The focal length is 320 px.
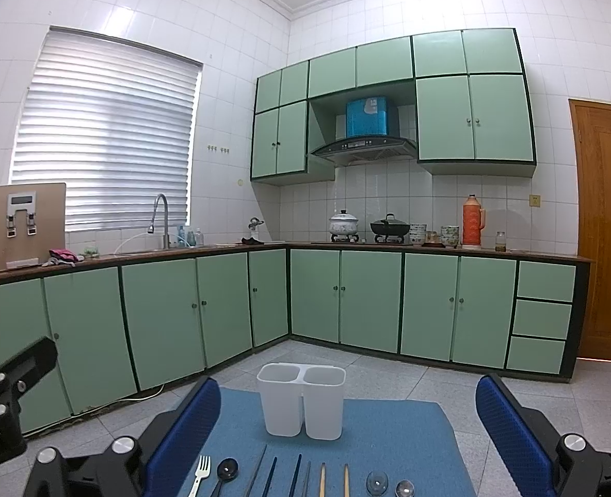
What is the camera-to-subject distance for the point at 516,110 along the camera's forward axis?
1543mm

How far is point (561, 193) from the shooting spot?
5.703 ft

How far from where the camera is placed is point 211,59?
2.393 metres

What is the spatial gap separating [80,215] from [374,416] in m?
2.011

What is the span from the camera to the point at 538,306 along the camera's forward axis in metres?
1.452

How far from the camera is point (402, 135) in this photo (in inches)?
98.22

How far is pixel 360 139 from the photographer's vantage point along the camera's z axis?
7.196 ft

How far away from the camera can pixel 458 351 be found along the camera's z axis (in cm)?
175.4

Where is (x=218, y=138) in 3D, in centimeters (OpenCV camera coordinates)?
(-76.7, -96.0, 256.7)

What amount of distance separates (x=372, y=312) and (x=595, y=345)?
1.826m

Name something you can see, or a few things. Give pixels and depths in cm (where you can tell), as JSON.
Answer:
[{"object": "white two-cup holder", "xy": [302, 407], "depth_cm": 50.8}, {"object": "stove", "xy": [389, 239]}, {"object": "white fork", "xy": [194, 490], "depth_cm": 35.1}, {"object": "blue mat", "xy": [400, 431], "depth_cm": 50.7}]

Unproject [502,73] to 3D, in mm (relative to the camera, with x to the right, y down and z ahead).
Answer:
(1228, -1221, 1562)

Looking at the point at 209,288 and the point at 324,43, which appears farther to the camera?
the point at 324,43

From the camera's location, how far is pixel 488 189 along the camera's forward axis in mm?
2084

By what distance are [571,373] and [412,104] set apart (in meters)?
2.385

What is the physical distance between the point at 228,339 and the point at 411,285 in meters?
1.245

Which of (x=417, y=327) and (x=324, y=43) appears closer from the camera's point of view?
(x=417, y=327)

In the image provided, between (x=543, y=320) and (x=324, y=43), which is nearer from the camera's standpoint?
(x=543, y=320)
